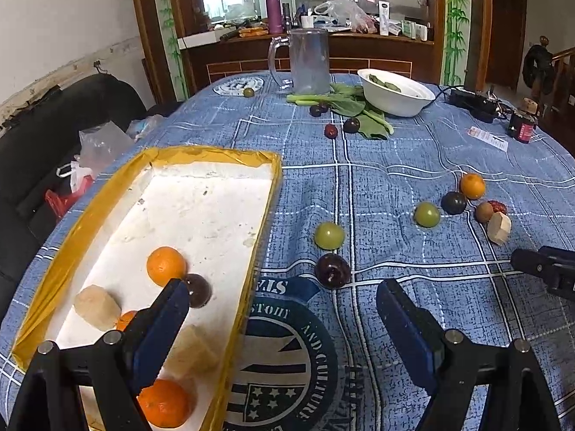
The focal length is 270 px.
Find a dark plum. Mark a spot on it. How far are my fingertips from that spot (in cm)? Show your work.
Where the fingertips would meet: pixel (282, 277), depth: about 13.1 cm
Dark plum: pixel (332, 270), depth: about 19.1 cm
Ahead = object depth - fingertip depth = 19.1 - 13.1 = 6.0 cm
Right of the fingertips: about 3.7 cm
Down from the fingertips: about 1.1 cm
Distance = sqrt(ahead^2 + right^2 + down^2) = sqrt(6.0^2 + 3.7^2 + 1.1^2) = 7.1 cm
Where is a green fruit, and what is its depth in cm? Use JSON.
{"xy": [329, 236], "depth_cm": 22.1}
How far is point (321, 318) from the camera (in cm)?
16.9
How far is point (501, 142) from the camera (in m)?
0.360
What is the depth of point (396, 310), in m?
0.085
